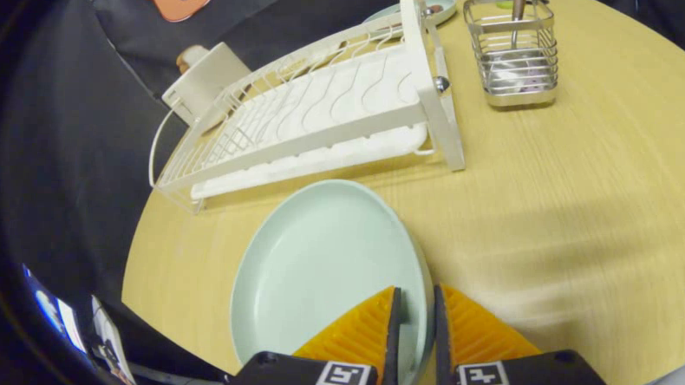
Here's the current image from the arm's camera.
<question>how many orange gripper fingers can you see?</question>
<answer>there are two orange gripper fingers.</answer>
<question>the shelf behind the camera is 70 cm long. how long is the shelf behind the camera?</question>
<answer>the shelf behind the camera is 70 cm long.</answer>
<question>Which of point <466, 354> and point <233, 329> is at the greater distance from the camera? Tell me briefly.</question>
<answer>point <233, 329></answer>
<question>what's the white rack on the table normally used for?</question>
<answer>drying and holding dishes</answer>
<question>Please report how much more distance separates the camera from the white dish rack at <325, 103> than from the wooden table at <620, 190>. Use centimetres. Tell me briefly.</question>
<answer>23.1 centimetres behind.</answer>
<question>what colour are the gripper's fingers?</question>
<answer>orange and black</answer>
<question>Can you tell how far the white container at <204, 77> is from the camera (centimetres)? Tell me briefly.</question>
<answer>The depth is 48.7 centimetres.</answer>
